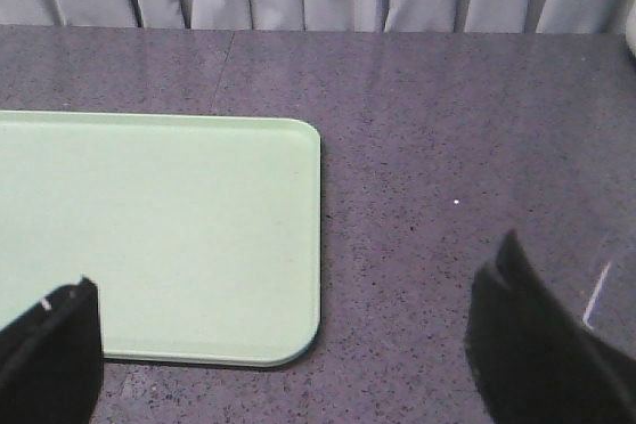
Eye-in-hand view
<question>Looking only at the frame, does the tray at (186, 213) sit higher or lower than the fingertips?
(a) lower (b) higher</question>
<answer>b</answer>
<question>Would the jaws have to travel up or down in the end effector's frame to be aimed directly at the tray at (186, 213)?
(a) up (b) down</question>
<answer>b</answer>
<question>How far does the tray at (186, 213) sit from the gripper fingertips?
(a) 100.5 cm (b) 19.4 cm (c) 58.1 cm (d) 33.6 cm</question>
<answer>d</answer>
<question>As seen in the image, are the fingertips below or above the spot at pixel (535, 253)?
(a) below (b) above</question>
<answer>a</answer>
